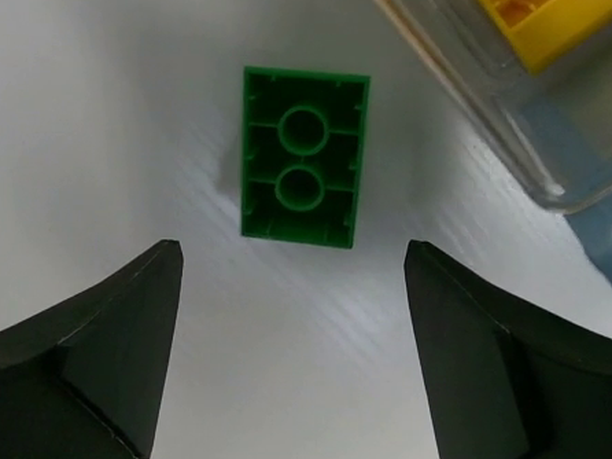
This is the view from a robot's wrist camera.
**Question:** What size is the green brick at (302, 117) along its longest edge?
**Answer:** about 4.6 cm

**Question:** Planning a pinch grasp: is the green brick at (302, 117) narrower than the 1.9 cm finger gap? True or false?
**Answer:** false

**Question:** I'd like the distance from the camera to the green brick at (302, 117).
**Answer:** about 14.1 cm

